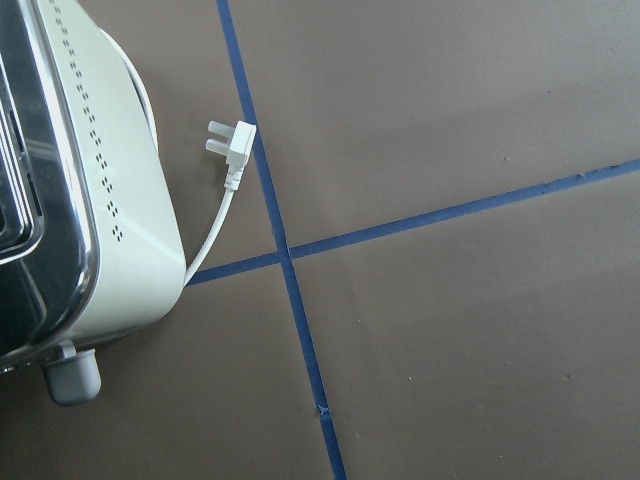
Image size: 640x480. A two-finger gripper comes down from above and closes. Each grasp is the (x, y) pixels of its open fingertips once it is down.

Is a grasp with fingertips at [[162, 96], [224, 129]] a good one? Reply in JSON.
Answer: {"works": false, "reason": "finger_hits_object"}

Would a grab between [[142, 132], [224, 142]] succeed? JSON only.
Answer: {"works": false, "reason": "finger_hits_object"}

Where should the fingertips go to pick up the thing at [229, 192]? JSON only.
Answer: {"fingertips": [[196, 158], [261, 169]]}

